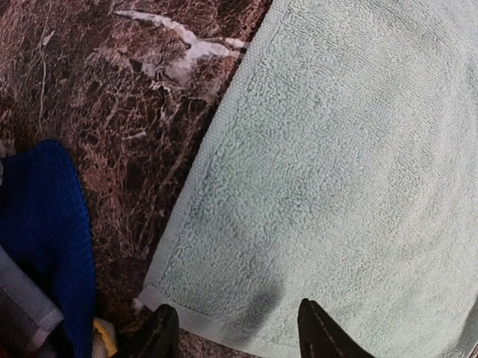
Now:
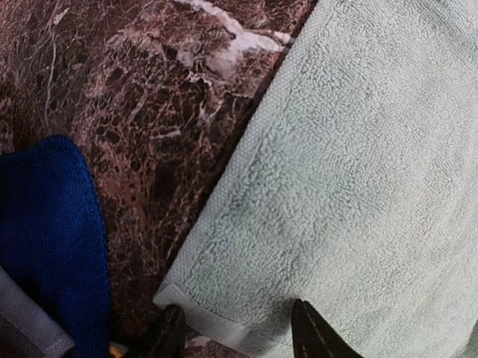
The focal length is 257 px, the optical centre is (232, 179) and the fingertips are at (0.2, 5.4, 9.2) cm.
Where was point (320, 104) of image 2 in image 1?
[267, 118]
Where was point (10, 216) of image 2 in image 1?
[12, 208]
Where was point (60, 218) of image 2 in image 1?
[52, 208]
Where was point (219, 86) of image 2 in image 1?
[176, 91]
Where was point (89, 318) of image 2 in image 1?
[77, 294]
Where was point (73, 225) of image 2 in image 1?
[62, 214]
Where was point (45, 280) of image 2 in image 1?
[41, 260]
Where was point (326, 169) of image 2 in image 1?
[275, 177]
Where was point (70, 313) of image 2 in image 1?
[61, 291]
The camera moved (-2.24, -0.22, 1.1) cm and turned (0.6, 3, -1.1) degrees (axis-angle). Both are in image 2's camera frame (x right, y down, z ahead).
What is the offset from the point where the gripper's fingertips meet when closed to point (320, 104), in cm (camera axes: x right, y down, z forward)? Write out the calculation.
Same point in image 1: (267, 118)
Lens distortion: small
Without the rotation = (267, 118) rotated by (-0.6, -3, 1.1) degrees = (254, 122)
Parallax in x = 254 − 320 = -66 px
Pixels from centre = 254 − 232 = 22 px
Depth = (focal length × move right − pixels from centre × move ahead) / parallax = (257 × (-2.24) − 22 × 1.1) / (-66) = (-575.68 − 24.2) / (-66) = -599.88 / (-66) = 9.1 cm
Right of the camera ≈ 3.3 cm
Down from the camera ≈ -2.9 cm
Offset = (right, down, depth) − fingertips = (3.3, -2.9, 9.1) − (0.2, 5.4, 9.2) = (3.1, -8.3, -0.1) cm
Between the fingers? no
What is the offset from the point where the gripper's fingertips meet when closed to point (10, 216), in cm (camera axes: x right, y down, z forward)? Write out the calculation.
Same point in image 1: (12, 208)
Lens distortion: too large to triangulate
Estimated depth ≈ 7.4 cm
Right of the camera ≈ -8.8 cm
Down from the camera ≈ 1.5 cm
Offset = (right, down, depth) − fingertips = (-8.8, 1.5, 7.4) − (0.2, 5.4, 9.2) = (-9.0, -3.9, -1.8) cm
Between the fingers? no
